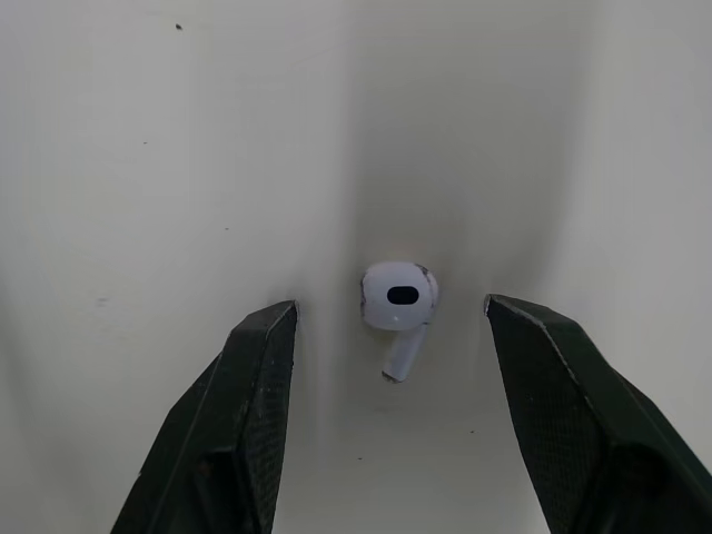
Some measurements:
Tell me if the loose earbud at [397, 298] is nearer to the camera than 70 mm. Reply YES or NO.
NO
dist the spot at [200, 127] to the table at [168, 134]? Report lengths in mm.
Roughly 7 mm
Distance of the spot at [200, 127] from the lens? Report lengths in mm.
Roughly 90 mm
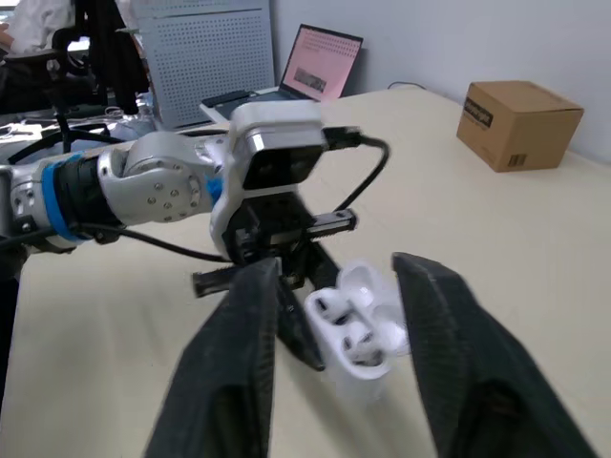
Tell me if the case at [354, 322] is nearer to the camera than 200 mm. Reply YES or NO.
YES
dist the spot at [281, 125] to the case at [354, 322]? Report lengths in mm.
Roughly 104 mm
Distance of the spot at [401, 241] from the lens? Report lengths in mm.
Roughly 430 mm
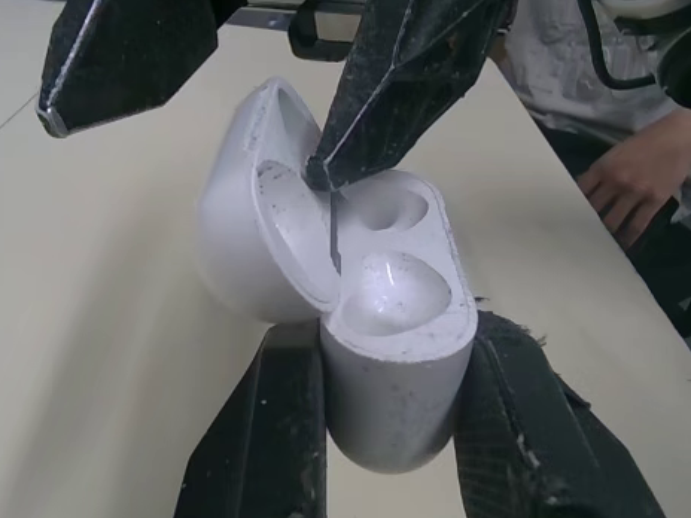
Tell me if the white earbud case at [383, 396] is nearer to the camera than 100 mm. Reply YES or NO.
YES
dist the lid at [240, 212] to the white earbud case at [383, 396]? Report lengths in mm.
Roughly 29 mm
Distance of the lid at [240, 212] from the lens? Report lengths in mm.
Roughly 73 mm
